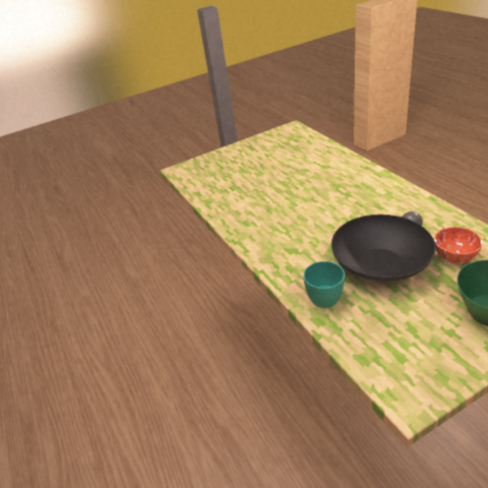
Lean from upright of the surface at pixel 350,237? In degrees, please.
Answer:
Approximately 48 degrees
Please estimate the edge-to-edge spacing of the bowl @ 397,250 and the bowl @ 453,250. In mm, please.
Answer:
Approximately 11 mm
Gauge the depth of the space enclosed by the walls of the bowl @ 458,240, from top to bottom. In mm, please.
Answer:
Approximately 47 mm
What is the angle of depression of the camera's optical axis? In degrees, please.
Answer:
Approximately 38 degrees
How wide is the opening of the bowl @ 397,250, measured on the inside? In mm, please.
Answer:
Approximately 236 mm
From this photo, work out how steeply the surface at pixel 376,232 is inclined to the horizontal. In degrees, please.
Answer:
Approximately 38 degrees
